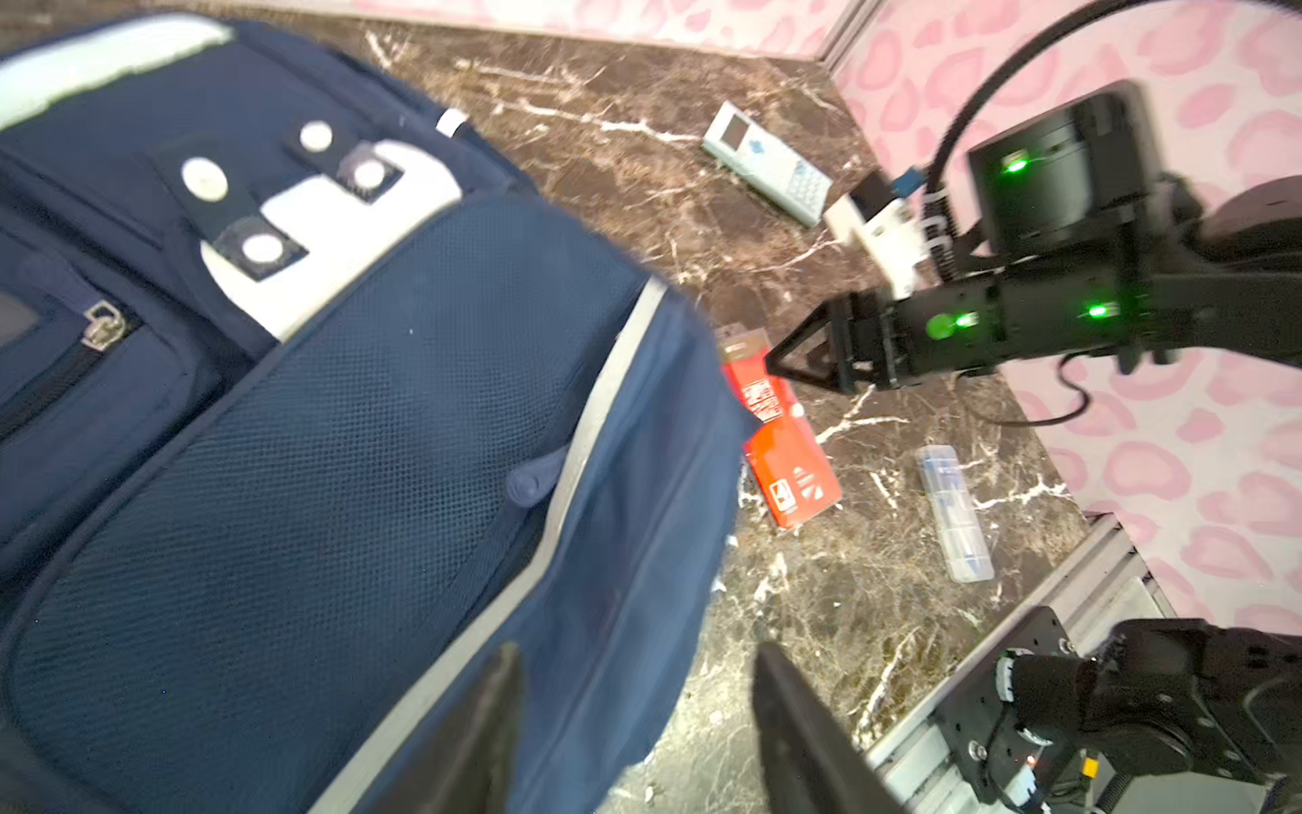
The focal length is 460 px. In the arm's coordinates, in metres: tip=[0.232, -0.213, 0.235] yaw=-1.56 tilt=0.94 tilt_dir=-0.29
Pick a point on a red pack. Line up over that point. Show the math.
Red pack: pixel (784, 453)
Where the gripper would land: (503, 634)
Error right in the image ≈ 0.232 m
Error up in the image ≈ 0.137 m
Image right, in the arm's axes = (cos(yaw), sin(yaw)) = (cos(-1.56), sin(-1.56)) = (0.011, -1.000)
Image up, in the arm's axes = (-sin(yaw), cos(yaw)) = (1.000, 0.011)
Move = error right × image right + error up × image up = 0.232 × (0.011, -1.000) + 0.137 × (1.000, 0.011) = (0.140, -0.230) m
Target = tip + move = (0.232, -0.213) + (0.140, -0.230) = (0.372, -0.443) m
Length of the move = √(0.140² + (-0.230)²) = 0.269 m
Lined up to begin with (within 0.02 m)? 0.269 ≥ 0.02, so no
